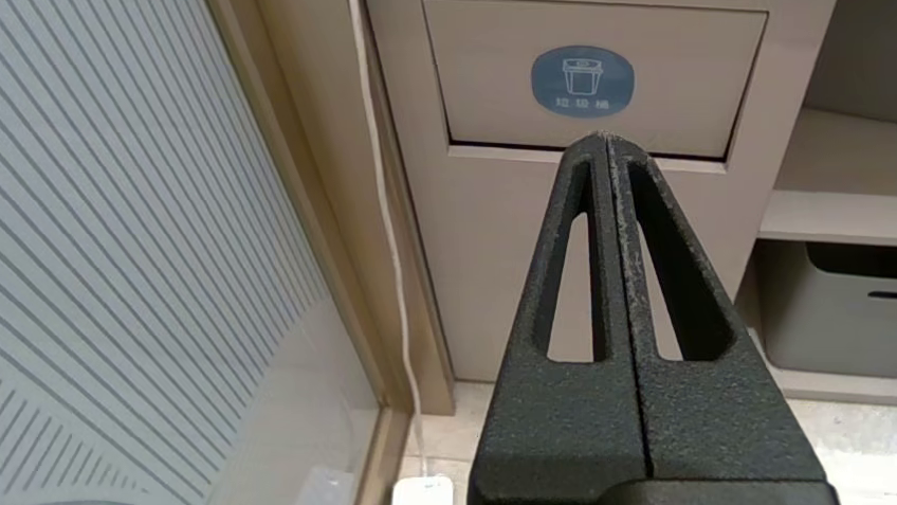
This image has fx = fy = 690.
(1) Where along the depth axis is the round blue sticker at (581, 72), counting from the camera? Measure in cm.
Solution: 67.2 centimeters
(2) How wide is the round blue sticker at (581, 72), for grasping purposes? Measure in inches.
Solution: 4.0 inches
